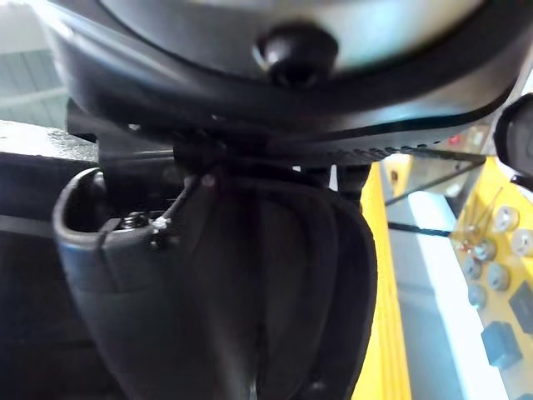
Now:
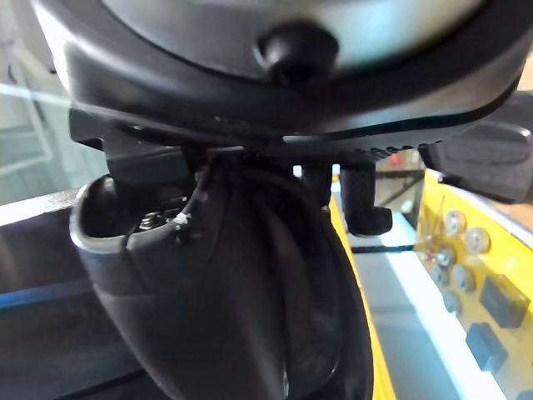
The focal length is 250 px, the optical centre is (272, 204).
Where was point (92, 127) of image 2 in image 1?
on the gripper
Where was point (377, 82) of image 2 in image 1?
on the gripper
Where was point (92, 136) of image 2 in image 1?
on the gripper
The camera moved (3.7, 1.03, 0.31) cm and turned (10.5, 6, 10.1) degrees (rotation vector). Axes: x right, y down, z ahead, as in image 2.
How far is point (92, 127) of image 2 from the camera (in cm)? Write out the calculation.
Same point in image 1: it moves with the camera, so can't triangulate
Depth by eye ≈ 6.8 cm
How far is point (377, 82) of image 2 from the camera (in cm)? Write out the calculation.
Same point in image 1: it moves with the camera, so can't triangulate
Depth by eye ≈ 5.2 cm
